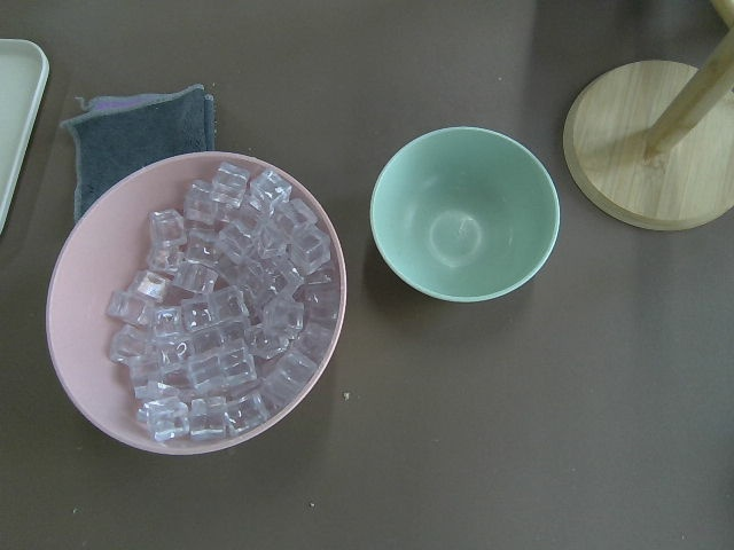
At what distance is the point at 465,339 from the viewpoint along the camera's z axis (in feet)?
1.361

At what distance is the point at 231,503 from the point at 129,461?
8.9 centimetres

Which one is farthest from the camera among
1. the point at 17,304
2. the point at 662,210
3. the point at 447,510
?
the point at 17,304

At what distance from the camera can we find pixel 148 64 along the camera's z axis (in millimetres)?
505

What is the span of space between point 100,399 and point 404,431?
0.699ft

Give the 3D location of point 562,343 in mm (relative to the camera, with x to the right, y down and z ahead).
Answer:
(149, 54, 408)

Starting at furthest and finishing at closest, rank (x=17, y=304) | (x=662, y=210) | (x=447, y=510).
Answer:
1. (x=17, y=304)
2. (x=662, y=210)
3. (x=447, y=510)

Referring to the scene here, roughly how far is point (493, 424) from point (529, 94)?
0.282 metres

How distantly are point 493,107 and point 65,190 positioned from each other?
390mm

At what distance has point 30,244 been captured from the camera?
46.7cm

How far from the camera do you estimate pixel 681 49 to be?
1.519 feet

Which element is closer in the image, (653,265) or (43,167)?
(653,265)

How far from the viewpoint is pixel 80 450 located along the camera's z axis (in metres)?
0.417

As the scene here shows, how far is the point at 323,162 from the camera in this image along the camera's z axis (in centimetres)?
46.5

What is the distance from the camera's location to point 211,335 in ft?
1.266

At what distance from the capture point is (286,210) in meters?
0.355

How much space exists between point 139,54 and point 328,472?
42.3cm

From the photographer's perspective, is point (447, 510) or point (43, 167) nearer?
point (447, 510)

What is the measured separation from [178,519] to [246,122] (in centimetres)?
33.5

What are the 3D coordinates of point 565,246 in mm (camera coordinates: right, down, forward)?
(159, -21, 427)

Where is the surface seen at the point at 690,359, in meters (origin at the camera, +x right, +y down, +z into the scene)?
(0.242, 0.065, 0.397)

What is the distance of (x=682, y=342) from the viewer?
40.1cm
